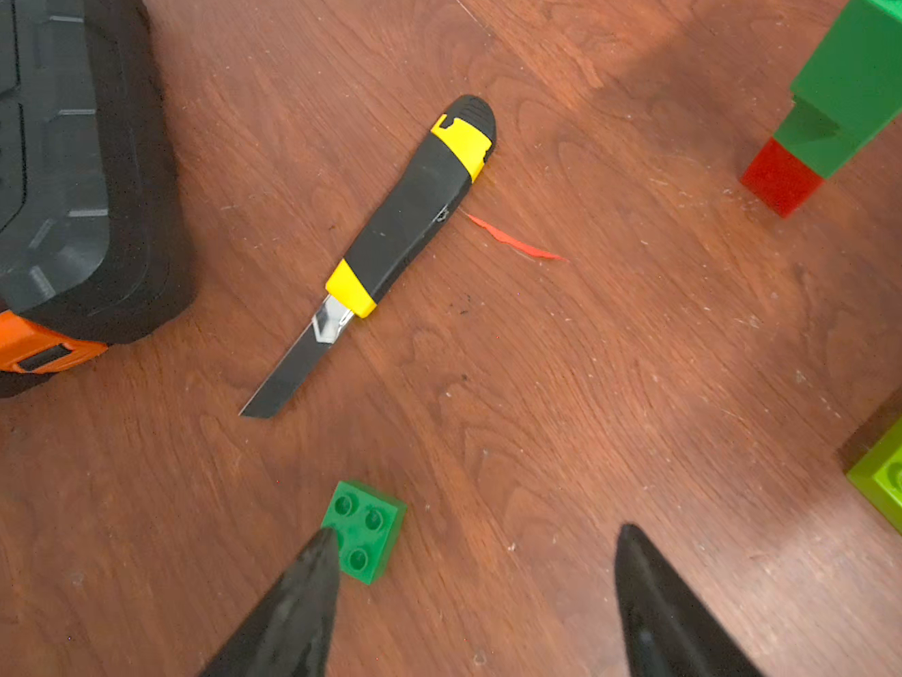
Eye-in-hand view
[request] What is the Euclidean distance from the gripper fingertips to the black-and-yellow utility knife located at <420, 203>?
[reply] My estimate: 19.4 centimeters.
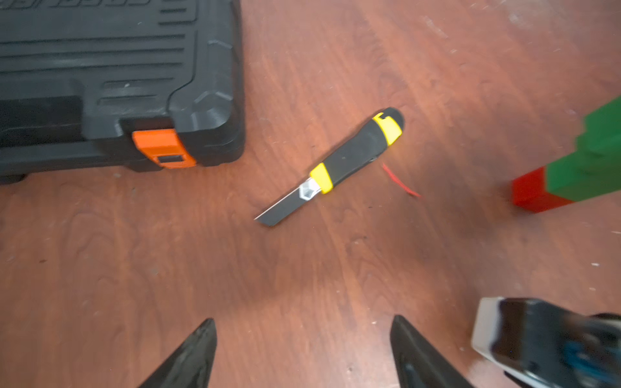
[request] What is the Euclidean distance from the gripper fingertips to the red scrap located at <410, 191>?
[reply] My estimate: 21.1 centimeters.
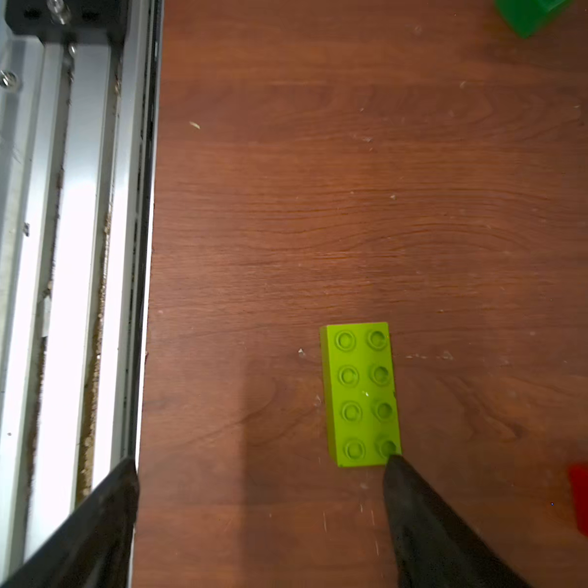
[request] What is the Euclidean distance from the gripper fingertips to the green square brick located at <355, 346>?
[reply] My estimate: 8.6 centimeters.
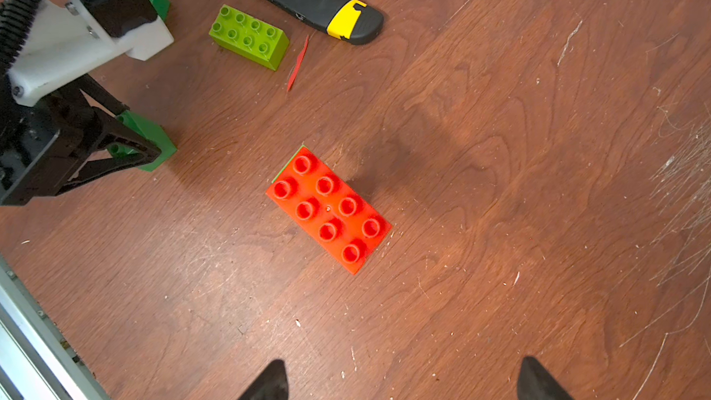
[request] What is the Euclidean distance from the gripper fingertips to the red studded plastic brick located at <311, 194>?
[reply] My estimate: 10.6 centimeters.
